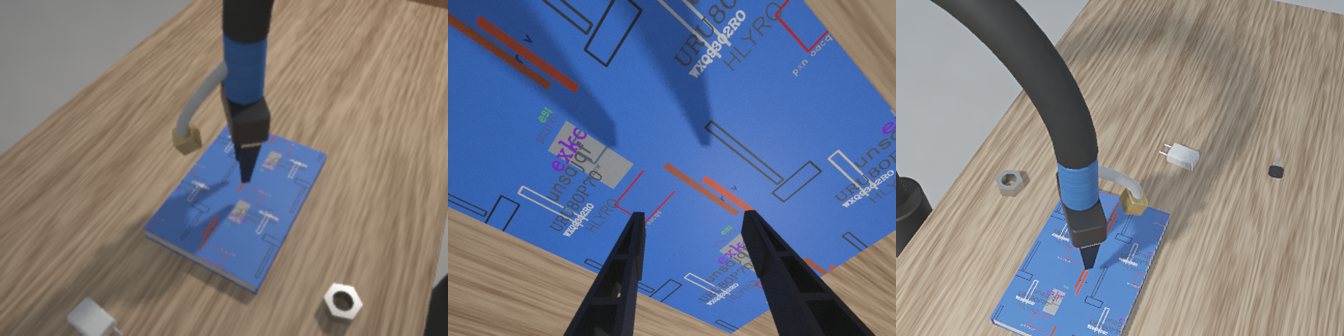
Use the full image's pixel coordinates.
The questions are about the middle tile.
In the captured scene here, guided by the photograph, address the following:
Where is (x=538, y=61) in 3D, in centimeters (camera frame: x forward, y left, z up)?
(9.6, 5.1, 4.0)

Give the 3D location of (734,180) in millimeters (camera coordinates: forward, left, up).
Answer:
(125, -31, -6)

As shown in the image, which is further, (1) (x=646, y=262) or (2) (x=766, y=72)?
(1) (x=646, y=262)

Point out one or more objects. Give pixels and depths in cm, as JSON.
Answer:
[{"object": "book", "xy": [667, 138], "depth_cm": 11.3}]

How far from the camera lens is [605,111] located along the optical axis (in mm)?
106

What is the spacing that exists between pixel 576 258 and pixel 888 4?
0.649 feet

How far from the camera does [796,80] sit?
102 millimetres

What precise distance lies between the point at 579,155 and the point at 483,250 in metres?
0.120

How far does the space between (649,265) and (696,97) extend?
0.342ft

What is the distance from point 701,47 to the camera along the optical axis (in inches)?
3.75

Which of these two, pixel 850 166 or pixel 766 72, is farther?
pixel 850 166

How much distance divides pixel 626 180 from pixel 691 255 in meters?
0.063

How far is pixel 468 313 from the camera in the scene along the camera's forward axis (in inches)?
8.11

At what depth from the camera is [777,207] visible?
13.4 cm

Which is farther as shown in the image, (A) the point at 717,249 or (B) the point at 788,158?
(A) the point at 717,249

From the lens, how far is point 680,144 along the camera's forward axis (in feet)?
0.376

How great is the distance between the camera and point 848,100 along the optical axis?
0.107 m

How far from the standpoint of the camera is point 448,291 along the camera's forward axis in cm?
19.2
